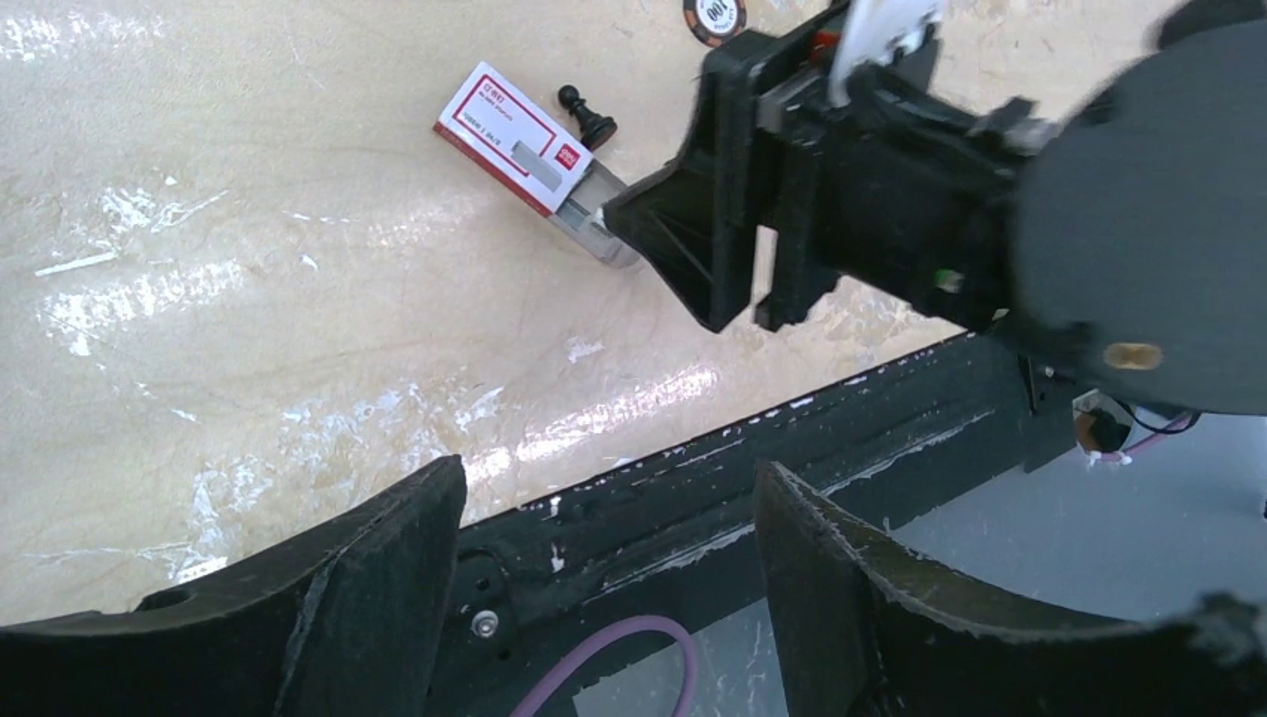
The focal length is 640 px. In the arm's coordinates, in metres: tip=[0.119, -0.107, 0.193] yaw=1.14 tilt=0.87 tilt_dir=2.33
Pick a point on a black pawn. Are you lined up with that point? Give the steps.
Black pawn: at (595, 126)
Spot straight below the gripper: (469, 392)
Gap right in the image ~ 0.058 m
Gap up in the image ~ 0.132 m
Image right, in the arm's axes = (cos(yaw), sin(yaw)) = (cos(1.14), sin(1.14)) = (0.418, 0.909)
Image up, in the arm's axes = (-sin(yaw), cos(yaw)) = (-0.909, 0.418)
Move = gap right * image right + gap up * image up = 0.058 * (0.418, 0.909) + 0.132 * (-0.909, 0.418) = (-0.096, 0.108) m
New position = tip + move = (0.119, -0.107) + (-0.096, 0.108) = (0.023, 0.001) m
Length of the move = sqrt((-0.096)**2 + 0.108**2) = 0.144 m
Lined up (within 0.02 m)? 0.144 >= 0.02, so no
